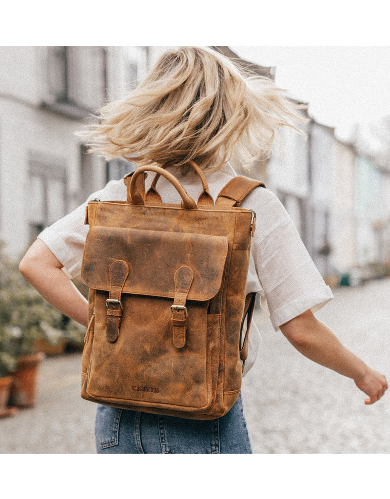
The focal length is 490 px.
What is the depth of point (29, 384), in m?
3.135
